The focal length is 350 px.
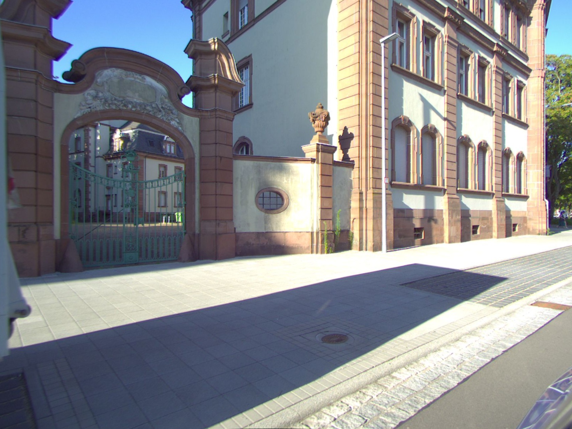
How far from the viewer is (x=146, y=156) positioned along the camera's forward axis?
174 feet

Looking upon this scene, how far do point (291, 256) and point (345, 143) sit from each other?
194 inches

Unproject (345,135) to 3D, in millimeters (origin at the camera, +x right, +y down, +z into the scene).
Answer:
(2165, -2783, 13081)

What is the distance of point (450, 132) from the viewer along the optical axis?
635 inches

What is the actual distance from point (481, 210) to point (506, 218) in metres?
2.58

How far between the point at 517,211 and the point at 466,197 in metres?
6.51

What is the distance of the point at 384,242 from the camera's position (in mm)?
12485

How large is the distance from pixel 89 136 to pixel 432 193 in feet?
180

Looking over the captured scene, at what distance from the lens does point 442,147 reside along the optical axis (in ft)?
52.0

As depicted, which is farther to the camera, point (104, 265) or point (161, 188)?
point (161, 188)

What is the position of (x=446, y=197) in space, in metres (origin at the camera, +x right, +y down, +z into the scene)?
(7.12, -0.72, 16.00)

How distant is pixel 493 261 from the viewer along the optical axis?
10.2m

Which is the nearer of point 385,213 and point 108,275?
point 108,275

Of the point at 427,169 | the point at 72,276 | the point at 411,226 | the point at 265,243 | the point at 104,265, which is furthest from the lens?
the point at 427,169

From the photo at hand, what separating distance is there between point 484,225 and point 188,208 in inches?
606

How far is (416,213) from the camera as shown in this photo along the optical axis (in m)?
14.5

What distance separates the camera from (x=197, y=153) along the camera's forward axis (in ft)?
33.3

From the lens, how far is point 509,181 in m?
21.3

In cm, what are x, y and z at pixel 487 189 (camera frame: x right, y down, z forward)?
(1026, -124, 1847)

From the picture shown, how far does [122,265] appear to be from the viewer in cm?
908

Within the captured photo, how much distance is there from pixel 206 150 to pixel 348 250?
561 centimetres

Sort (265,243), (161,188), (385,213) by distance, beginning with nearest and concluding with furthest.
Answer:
1. (161,188)
2. (265,243)
3. (385,213)

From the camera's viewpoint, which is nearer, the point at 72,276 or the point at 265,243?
the point at 72,276
